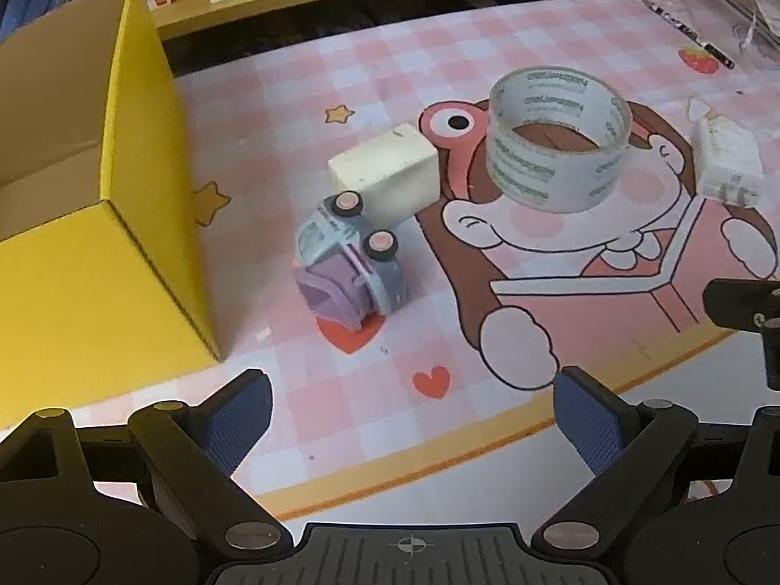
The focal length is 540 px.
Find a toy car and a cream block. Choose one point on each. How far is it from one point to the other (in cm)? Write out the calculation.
Toy car: pixel (351, 263), depth: about 23.6 cm
Cream block: pixel (386, 176), depth: about 26.4 cm
Offset across the image: about 4.4 cm
Depth offset = 26.4 - 23.6 = 2.8 cm
Straight-line distance = sqrt(offset across the image^2 + depth offset^2) = sqrt(4.4^2 + 2.8^2) = 5.2 cm
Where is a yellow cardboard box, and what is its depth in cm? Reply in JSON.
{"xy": [150, 268], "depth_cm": 18.1}
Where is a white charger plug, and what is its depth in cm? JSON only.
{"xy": [726, 161], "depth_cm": 28.4}
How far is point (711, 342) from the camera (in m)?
0.24
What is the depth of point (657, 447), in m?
0.08
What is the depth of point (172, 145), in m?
0.29
